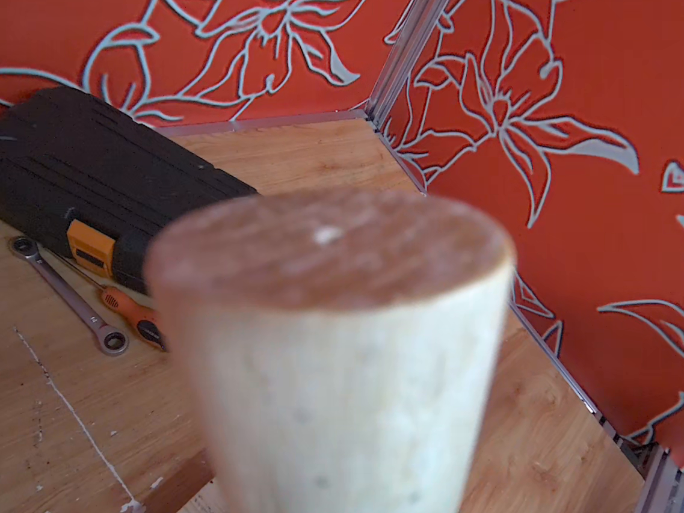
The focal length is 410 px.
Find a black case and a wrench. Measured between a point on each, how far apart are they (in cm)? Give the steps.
Black case: pixel (62, 163), depth ≈ 35.8 cm
Wrench: pixel (110, 338), depth ≈ 36.5 cm
Difference in the image plane ≈ 15.1 cm
Depth difference = 36.5 - 35.8 = 0.7 cm
Total distance = sqrt(difference in the image plane^2 + depth difference^2) = sqrt(15.1^2 + 0.7^2) = 15.1 cm
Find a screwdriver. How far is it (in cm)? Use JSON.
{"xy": [139, 316], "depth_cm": 37.2}
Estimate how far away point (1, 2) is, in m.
0.344
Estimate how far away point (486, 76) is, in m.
0.650
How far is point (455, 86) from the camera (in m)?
0.692
